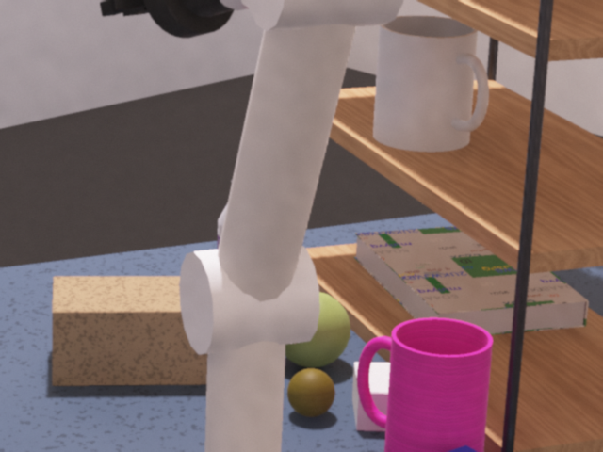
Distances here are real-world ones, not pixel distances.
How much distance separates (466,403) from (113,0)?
1.311 feet

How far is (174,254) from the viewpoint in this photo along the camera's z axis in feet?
6.17

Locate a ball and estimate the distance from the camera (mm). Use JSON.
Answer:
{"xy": [311, 393], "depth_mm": 1503}

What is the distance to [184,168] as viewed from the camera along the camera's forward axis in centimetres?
512.2

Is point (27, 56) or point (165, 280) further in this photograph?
point (27, 56)

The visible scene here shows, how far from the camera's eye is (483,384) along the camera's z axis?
1396 mm

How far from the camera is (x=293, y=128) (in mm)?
1111

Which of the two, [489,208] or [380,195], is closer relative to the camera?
[489,208]

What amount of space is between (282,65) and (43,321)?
0.68 metres

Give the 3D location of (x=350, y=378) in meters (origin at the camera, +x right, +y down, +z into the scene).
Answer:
(0.043, 0.132, 1.604)

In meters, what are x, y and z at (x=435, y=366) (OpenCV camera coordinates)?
(0.100, 0.105, 1.373)

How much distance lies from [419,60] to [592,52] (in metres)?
0.28

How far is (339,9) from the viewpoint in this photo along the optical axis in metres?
1.05

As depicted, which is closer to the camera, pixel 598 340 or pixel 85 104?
pixel 598 340

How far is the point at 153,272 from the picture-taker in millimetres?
1828

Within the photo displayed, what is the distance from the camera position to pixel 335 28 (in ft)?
3.50

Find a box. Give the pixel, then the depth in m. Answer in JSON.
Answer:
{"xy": [122, 333], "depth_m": 1.552}

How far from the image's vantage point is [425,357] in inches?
54.07

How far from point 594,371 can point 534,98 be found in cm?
34.8
